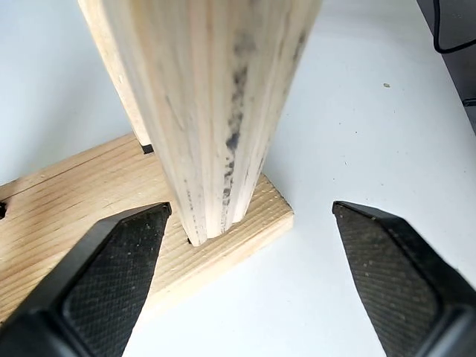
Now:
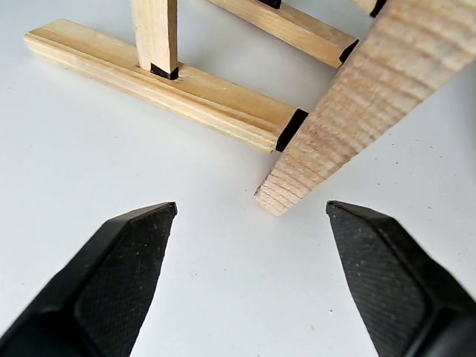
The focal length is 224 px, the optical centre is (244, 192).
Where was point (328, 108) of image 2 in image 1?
moved
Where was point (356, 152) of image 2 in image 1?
moved
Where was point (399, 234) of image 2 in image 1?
on the gripper
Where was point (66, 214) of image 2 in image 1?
out of view
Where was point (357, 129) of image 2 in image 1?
moved
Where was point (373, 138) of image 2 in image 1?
moved
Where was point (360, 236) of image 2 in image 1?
on the gripper
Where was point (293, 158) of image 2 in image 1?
moved
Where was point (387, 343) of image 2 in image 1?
on the gripper
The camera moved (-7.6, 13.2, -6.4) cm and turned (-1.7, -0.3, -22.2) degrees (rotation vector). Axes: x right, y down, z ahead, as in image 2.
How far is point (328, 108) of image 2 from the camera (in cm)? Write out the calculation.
Match in image 1: it moved, so can't triangulate
Depth ≈ 8.2 cm
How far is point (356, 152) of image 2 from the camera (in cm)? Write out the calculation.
Match in image 1: it moved, so can't triangulate
Depth ≈ 8.7 cm
